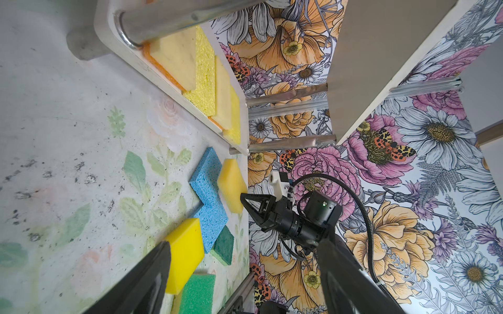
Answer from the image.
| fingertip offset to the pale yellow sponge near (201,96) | 0.07 m to the left, then 0.04 m up, then 0.21 m forward. |
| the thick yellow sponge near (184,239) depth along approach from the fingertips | 0.13 m. |
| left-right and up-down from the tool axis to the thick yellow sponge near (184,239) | 0.10 m to the left, then 0.15 m down. |
